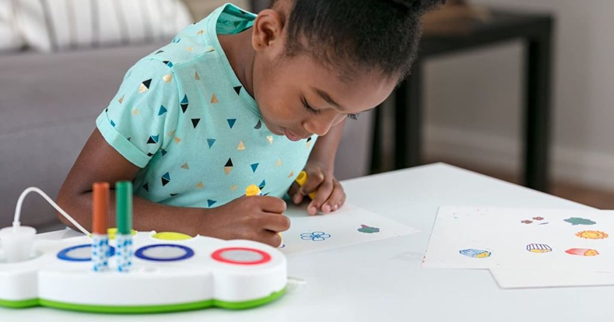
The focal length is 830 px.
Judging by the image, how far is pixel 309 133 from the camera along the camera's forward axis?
0.82m

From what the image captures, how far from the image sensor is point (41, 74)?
157cm

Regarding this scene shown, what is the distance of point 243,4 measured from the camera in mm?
2076

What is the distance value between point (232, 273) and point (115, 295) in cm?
9

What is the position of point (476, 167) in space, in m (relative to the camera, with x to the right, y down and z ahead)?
(0.56, 0.02, 2.73)

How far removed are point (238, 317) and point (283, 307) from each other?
37 mm

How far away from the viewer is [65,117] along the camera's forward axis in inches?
55.3

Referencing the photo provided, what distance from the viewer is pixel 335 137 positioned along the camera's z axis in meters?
1.10

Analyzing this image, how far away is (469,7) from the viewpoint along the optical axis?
2.23m

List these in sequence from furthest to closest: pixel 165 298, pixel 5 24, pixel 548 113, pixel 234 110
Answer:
pixel 548 113 > pixel 5 24 > pixel 234 110 > pixel 165 298

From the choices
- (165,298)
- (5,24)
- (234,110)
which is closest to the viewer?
(165,298)

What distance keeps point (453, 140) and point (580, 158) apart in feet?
1.51

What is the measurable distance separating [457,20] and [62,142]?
3.85ft

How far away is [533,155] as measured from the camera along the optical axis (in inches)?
95.3

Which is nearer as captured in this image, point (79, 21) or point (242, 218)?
point (242, 218)

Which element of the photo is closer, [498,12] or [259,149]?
[259,149]

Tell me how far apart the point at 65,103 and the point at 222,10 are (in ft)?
1.89

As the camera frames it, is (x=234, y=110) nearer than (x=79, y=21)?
Yes

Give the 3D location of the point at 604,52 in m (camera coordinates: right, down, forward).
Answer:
(0.88, -0.32, 2.45)

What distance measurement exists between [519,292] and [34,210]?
3.01 ft

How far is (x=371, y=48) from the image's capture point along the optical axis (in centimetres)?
72

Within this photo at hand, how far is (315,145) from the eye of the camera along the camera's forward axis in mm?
1082

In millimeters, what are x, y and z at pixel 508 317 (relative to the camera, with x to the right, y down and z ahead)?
(151, 117, 623)
